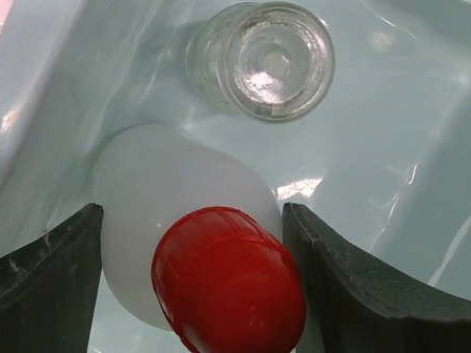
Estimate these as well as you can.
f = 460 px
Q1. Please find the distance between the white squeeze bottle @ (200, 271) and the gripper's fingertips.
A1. 5.3 cm

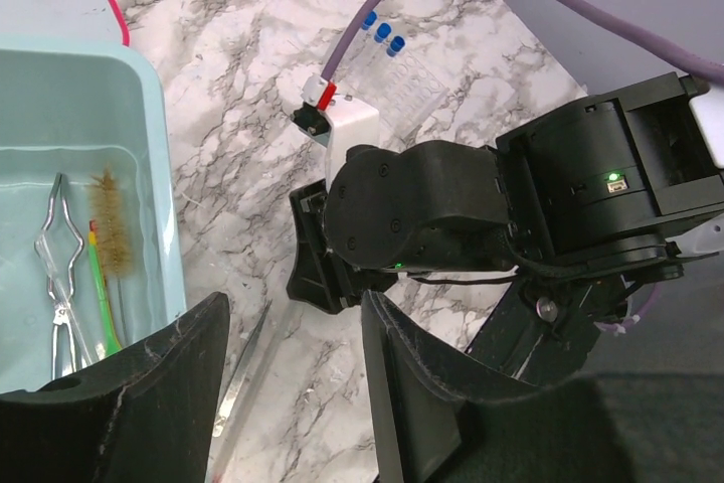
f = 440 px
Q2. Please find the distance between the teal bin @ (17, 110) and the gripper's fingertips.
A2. 26.6 cm

